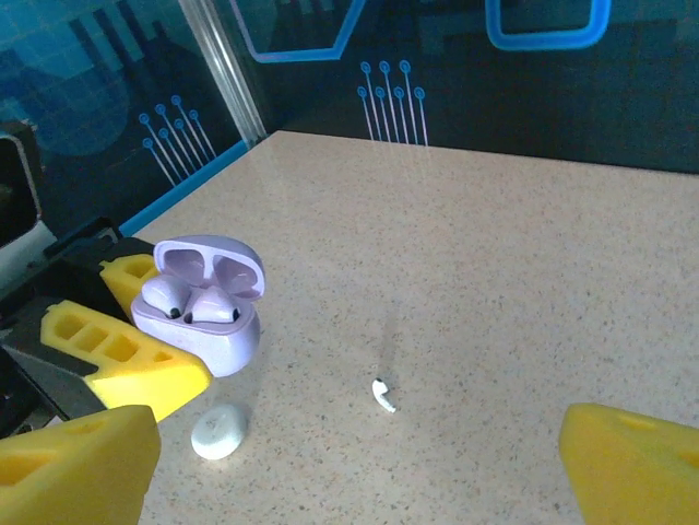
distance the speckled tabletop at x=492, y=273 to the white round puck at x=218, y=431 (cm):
30.7
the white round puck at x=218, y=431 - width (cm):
4.7
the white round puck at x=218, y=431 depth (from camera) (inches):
14.6
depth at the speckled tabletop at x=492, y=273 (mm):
450
